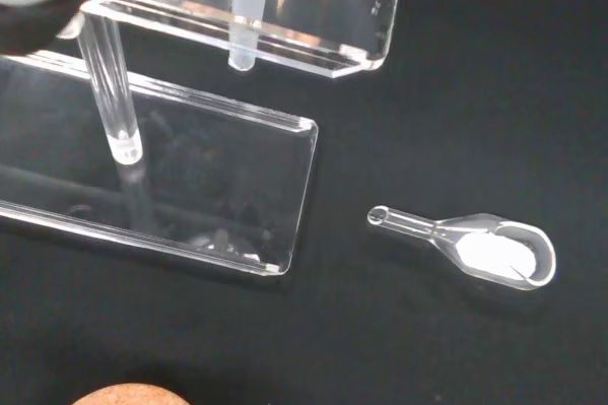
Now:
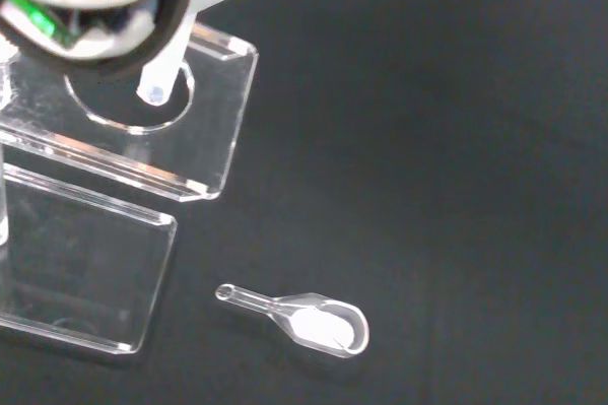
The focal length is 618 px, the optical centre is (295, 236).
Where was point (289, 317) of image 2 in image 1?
[456, 243]
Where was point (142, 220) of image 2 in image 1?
[280, 127]
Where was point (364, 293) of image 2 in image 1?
[549, 212]
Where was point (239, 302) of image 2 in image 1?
[394, 227]
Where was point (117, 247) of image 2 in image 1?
[257, 162]
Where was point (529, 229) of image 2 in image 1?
out of view
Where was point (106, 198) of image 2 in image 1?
[240, 105]
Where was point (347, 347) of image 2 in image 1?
[529, 278]
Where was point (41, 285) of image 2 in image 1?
[179, 206]
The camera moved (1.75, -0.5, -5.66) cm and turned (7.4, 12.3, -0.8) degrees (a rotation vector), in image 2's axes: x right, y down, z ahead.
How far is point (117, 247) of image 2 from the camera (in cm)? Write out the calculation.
In image 1: (257, 162)
Lens distortion: small
With the camera's turn undone = (257, 162) rotated by (-7.4, -12.3, 0.8) degrees = (121, 240)
Shift in y = 240 - 247 = -7 px, too small to triangulate
Depth by eye ≈ 39.3 cm
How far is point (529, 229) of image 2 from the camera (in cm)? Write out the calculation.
In image 1: out of view, so can't triangulate
Depth by eye ≈ 53.4 cm
